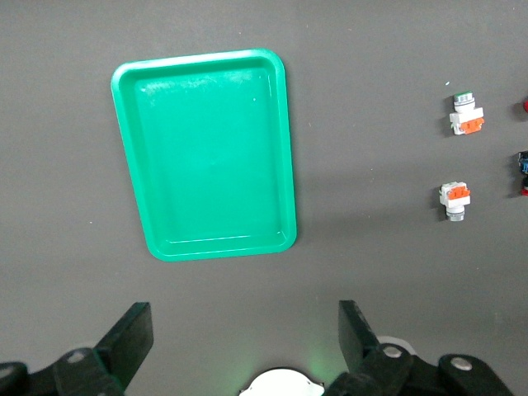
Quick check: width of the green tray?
around 10.5 inches
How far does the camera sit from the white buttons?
around 21.1 inches
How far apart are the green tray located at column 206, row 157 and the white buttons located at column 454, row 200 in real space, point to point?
around 16.8 inches
